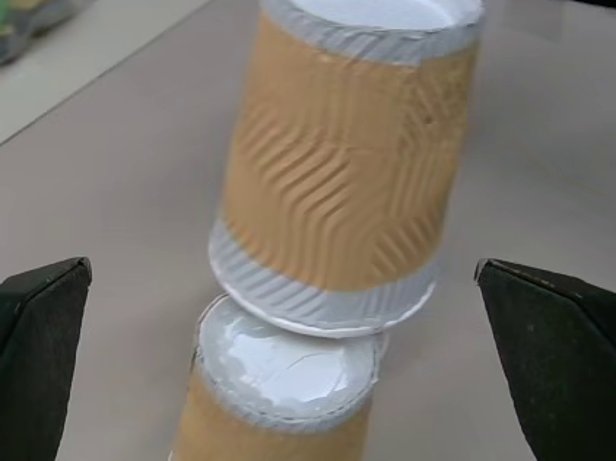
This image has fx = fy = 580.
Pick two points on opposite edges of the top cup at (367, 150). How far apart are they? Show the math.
Actual span ≈ 5.1 cm
Edge pixels: (238, 125), (456, 168)
Span in the image = √((456 - 238)² + (168 - 125)²) = 222 px
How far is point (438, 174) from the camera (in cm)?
12.8
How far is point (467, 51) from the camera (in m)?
0.115
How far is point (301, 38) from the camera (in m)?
0.113
